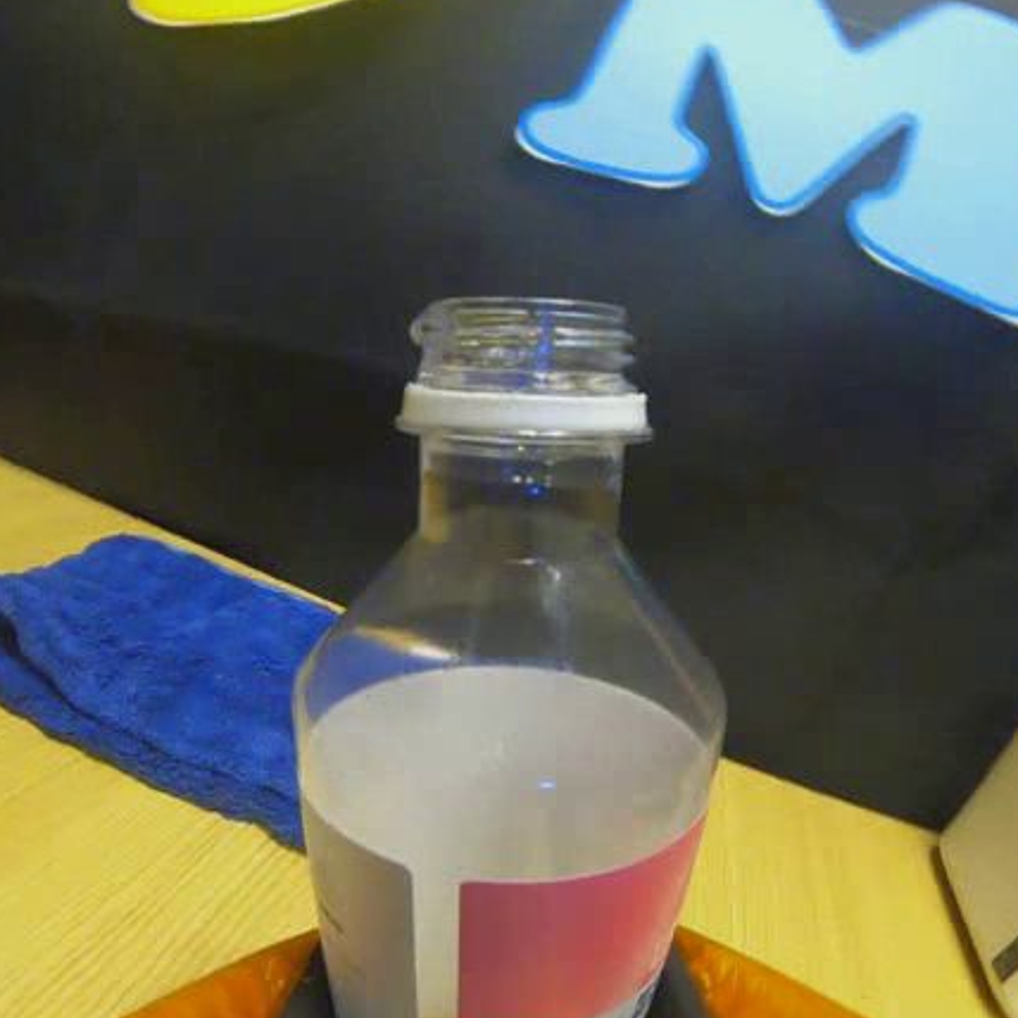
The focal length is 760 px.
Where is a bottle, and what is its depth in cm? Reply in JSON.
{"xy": [507, 698], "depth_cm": 7.8}
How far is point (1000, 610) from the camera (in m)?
0.41
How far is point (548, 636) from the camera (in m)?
0.08
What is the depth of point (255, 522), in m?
0.54
